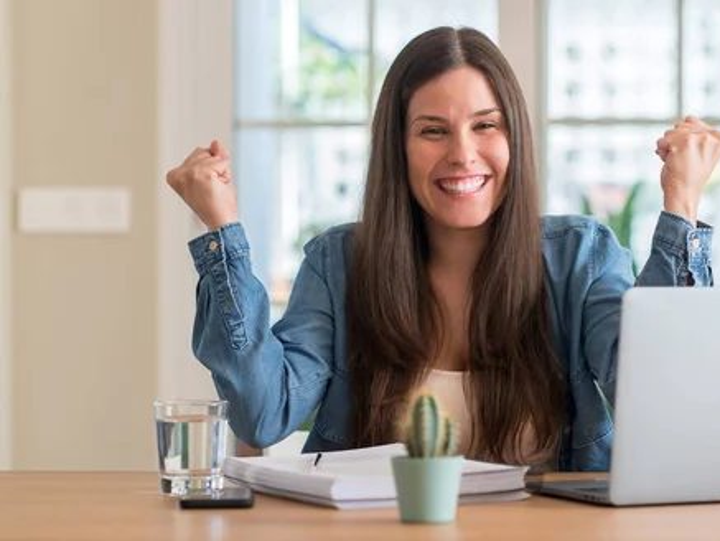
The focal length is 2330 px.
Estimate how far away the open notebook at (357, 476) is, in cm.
232.0
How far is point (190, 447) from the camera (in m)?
2.33
